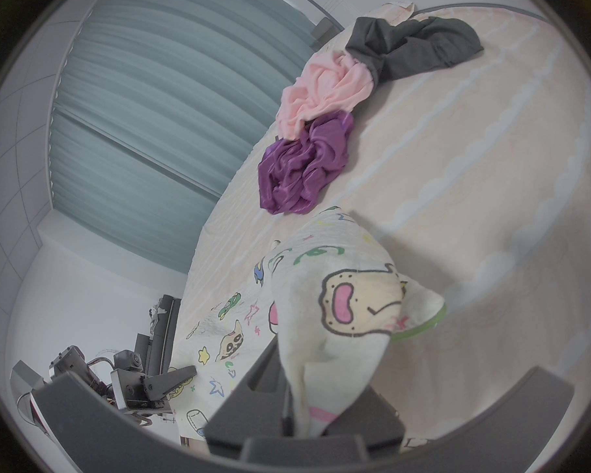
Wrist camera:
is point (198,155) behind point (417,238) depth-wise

yes

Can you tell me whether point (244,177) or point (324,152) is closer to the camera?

point (324,152)

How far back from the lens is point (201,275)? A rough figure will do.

around 26 in

